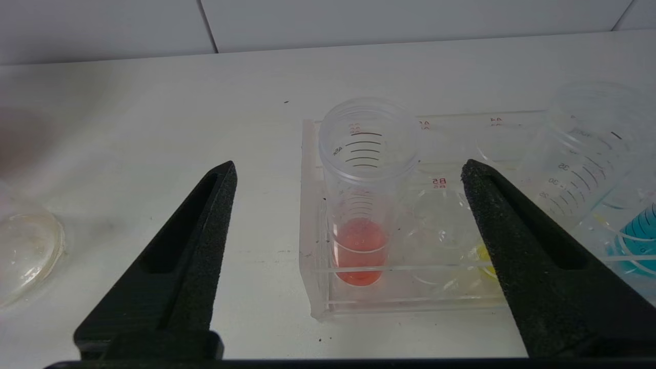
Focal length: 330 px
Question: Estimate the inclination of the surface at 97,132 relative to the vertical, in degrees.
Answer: roughly 90 degrees

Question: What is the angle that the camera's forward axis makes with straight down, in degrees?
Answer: roughly 34 degrees

